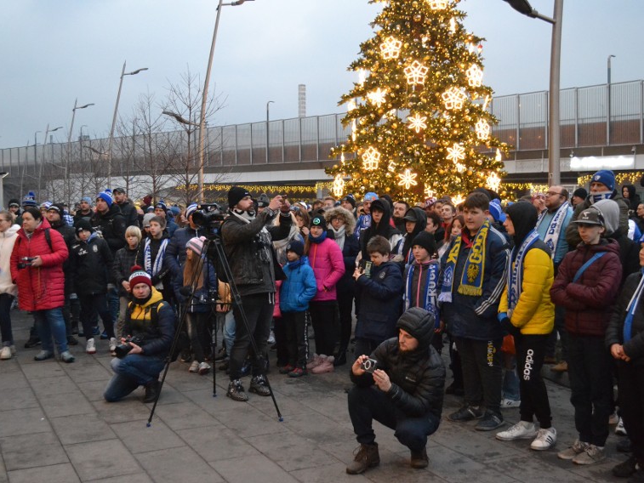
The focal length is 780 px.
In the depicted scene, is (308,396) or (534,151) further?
(534,151)

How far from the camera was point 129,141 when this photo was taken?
1278 inches

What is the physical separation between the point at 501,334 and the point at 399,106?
13097mm

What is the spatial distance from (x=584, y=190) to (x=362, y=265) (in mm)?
3066

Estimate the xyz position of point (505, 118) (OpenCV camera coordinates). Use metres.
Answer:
(6.38, -4.27, 27.13)

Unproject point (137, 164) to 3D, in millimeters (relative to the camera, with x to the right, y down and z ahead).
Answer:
(-6610, -2756, 27928)

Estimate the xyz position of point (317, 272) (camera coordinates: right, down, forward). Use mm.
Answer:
(-55, 403, 10125)

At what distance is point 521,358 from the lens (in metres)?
6.83

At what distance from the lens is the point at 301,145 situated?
34184 millimetres

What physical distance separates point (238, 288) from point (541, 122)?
20313mm

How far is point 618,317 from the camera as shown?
602cm

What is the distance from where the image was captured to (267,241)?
28.6ft

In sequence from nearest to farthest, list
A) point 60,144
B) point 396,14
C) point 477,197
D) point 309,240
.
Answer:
1. point 477,197
2. point 309,240
3. point 396,14
4. point 60,144

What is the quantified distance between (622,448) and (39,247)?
750 cm

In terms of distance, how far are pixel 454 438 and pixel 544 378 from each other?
276 centimetres

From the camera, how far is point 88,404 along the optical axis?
8.30 metres

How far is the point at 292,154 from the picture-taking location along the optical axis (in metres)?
34.6

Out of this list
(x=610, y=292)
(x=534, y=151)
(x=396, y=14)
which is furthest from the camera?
(x=534, y=151)

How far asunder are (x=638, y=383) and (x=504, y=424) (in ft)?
5.86

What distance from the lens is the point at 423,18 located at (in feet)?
63.6

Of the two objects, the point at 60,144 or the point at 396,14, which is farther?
the point at 60,144

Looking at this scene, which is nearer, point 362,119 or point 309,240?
point 309,240

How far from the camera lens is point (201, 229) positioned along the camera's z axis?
33.0 ft
